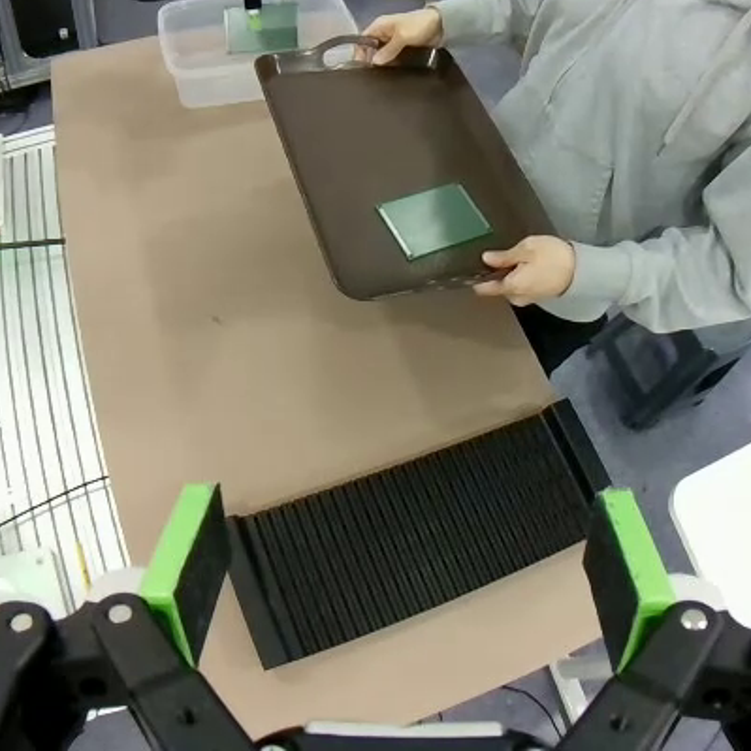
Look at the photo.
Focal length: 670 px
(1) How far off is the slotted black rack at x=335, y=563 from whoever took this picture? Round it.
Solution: I'd estimate 74 centimeters.
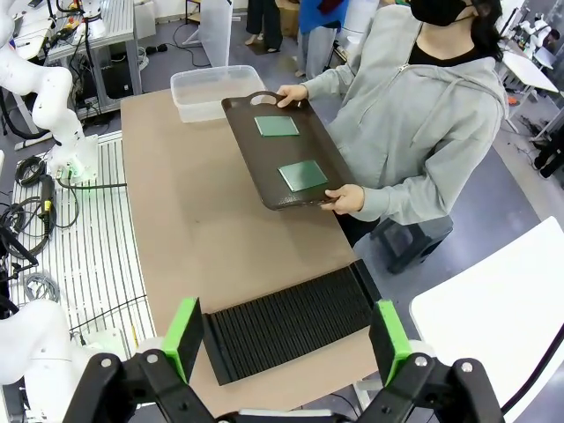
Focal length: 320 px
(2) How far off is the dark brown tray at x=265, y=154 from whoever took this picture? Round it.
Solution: I'd estimate 80 centimeters.
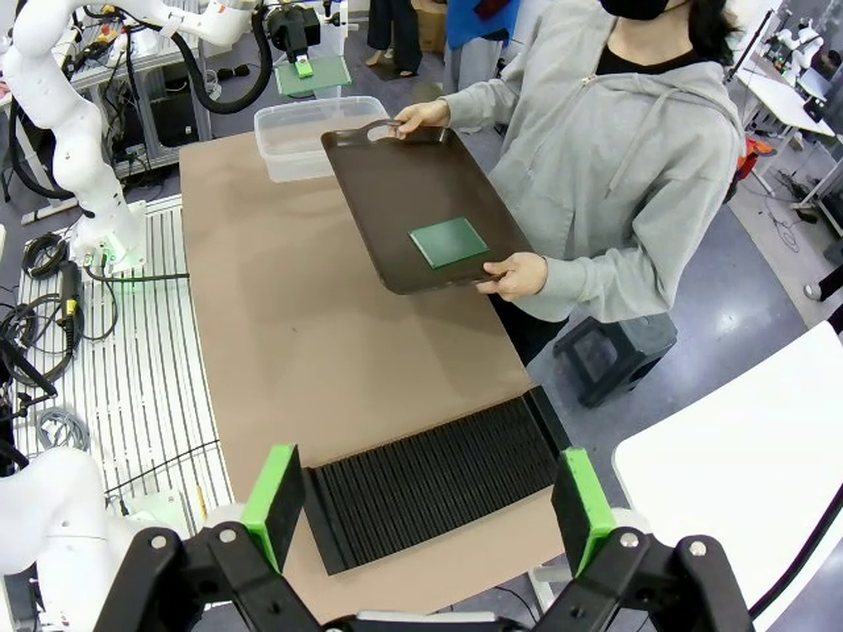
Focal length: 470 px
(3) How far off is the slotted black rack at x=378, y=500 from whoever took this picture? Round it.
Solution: I'd estimate 74 centimeters.
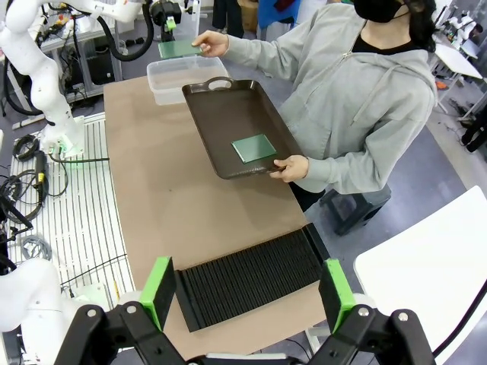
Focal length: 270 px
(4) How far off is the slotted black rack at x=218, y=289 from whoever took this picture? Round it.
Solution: I'd estimate 74 centimeters.
